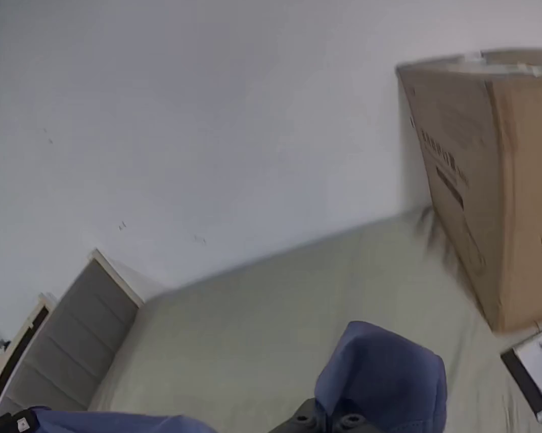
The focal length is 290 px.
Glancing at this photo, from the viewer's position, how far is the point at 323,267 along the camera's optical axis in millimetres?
928

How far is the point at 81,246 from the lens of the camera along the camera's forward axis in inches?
54.66

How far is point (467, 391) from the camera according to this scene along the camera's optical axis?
1.217 ft

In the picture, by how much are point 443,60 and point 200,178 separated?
3.055 ft

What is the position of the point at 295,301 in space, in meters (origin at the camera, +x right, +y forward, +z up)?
(0.070, 0.846, -0.258)

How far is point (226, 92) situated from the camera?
36.59 inches

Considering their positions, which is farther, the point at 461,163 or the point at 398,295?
the point at 398,295

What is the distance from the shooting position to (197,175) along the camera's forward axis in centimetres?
109.3

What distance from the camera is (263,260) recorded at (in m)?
1.160

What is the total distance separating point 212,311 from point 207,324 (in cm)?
6.1

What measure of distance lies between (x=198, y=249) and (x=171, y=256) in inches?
6.10

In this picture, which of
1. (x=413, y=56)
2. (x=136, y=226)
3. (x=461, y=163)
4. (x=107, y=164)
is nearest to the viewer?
(x=461, y=163)

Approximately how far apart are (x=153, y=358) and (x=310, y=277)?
67.6 cm

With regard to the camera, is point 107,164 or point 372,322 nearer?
point 372,322

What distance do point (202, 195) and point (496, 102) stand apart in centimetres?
101.4

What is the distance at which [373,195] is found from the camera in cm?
100.3

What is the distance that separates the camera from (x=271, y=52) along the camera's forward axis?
0.844 metres

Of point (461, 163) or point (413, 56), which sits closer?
point (461, 163)

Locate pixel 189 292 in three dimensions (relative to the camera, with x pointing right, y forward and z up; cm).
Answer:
(-37.9, 126.4, -33.0)

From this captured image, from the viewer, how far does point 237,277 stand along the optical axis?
1.150 metres

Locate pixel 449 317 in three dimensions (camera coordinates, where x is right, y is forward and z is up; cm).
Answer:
(40.4, 53.4, -21.6)

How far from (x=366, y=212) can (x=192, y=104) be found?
0.741 m

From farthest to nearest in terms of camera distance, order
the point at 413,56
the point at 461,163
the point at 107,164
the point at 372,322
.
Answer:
the point at 107,164 > the point at 413,56 > the point at 372,322 > the point at 461,163
